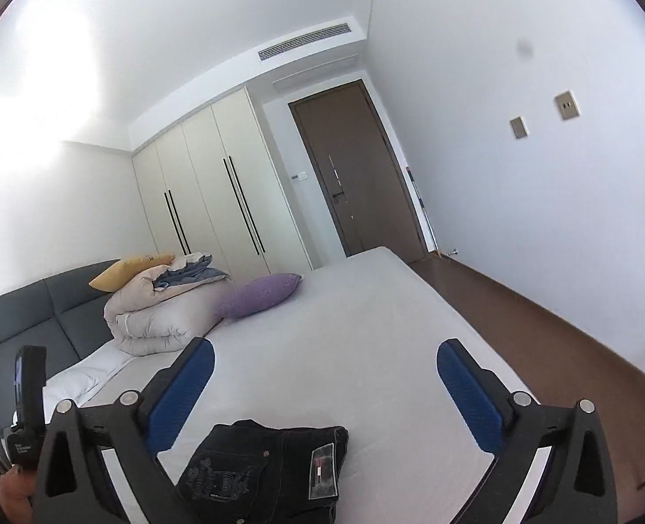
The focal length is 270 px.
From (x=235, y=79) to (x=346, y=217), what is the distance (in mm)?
2053

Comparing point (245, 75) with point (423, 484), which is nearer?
point (423, 484)

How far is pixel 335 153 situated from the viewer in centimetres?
299.8

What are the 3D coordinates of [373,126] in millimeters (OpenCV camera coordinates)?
(593, -1605, 2881)

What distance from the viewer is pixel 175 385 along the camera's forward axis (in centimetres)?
8.2

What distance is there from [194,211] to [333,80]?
89.98 inches

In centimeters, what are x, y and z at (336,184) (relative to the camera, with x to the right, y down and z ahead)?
(16.1, -90.5, 307.3)

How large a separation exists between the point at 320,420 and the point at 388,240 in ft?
9.490

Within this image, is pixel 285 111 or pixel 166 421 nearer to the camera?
pixel 166 421

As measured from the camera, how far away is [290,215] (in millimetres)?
2704

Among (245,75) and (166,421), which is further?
(245,75)

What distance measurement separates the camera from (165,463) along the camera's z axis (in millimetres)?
364

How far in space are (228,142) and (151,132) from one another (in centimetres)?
109.0

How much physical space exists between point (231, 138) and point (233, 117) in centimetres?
24.9

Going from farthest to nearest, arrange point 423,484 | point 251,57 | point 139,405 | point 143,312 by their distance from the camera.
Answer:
point 251,57
point 143,312
point 423,484
point 139,405

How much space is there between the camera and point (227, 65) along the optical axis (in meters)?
2.284

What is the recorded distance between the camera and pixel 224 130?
2.567 metres

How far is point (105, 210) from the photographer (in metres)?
2.025

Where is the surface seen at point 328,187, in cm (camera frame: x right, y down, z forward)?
(6.9, -86.5, 309.0)

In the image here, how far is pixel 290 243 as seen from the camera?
9.024 feet

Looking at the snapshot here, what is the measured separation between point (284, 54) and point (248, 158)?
122.3 centimetres

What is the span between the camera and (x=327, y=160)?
302.3cm

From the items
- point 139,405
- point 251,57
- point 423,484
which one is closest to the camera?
point 139,405
